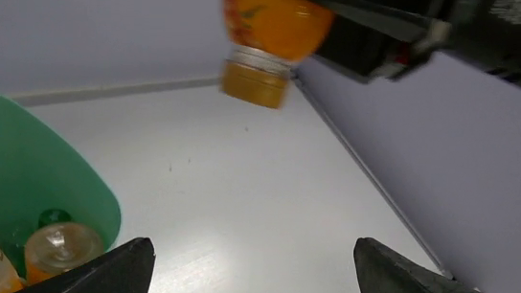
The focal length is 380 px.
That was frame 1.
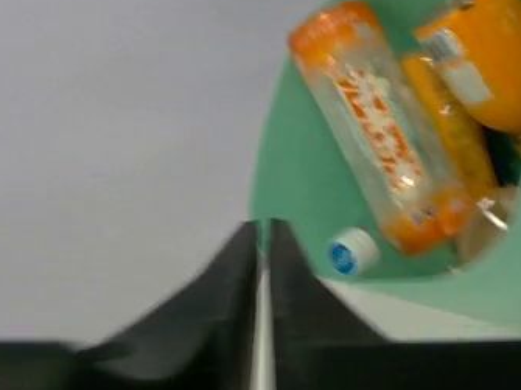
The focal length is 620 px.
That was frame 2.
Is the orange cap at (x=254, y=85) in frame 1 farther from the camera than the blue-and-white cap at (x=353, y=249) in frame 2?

no

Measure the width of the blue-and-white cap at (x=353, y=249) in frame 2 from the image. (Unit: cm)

3.2 centimeters

